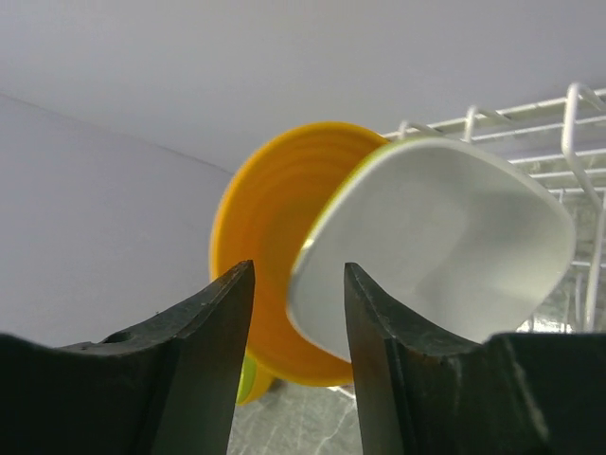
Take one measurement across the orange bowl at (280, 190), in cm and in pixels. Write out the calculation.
Physical span ≈ 11.3 cm
Edge pixels: (272, 374), (308, 125)
Apparent span = √((308 − 272)² + (374 − 125)²) = 252 px
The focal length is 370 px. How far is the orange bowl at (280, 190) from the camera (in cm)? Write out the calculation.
Depth = focal length × physical span / apparent span = 370 × 11.3 / 252 = 16.6 cm
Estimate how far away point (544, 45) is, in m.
0.24
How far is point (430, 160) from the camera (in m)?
0.13
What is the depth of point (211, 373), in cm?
8.8
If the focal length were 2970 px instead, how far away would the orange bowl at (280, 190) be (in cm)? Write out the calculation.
Depth = focal length × physical span / apparent span = 2970 × 11.3 / 252 = 133.2 cm
